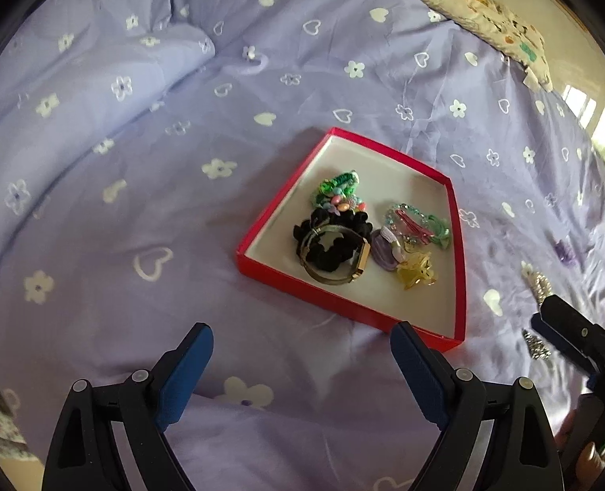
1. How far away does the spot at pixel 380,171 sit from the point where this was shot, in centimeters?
35.0 centimeters
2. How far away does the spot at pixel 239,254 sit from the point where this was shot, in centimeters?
19.1 centimeters
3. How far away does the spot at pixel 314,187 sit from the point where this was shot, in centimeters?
29.6 centimeters
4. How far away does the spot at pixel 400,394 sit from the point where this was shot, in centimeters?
15.7 centimeters
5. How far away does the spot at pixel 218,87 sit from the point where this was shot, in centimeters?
40.4 centimeters
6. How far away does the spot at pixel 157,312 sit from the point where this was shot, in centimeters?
16.6 centimeters
